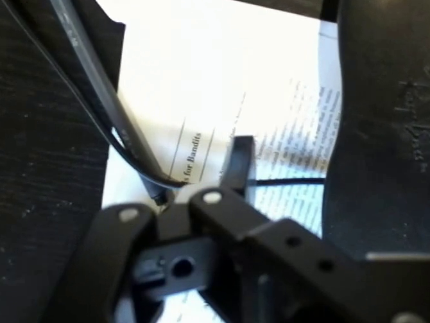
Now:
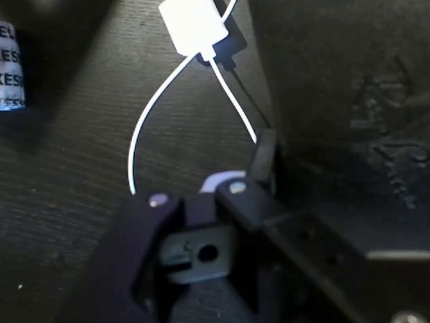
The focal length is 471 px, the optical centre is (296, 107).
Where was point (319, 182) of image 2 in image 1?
moved
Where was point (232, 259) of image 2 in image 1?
on the gripper
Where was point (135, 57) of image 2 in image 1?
out of view
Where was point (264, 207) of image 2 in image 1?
on the gripper
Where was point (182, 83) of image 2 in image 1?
out of view
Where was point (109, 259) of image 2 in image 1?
on the gripper
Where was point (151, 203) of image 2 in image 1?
on the gripper
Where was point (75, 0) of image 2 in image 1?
out of view
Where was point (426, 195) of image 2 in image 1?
moved
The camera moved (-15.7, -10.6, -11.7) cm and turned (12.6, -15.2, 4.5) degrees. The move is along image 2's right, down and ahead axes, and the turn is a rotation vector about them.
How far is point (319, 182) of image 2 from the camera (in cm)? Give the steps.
Match in image 1: it moved, so can't triangulate
Depth ~ 13.7 cm
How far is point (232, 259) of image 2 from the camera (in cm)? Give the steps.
Match in image 1: it moves with the camera, so can't triangulate
Depth ~ 11.6 cm
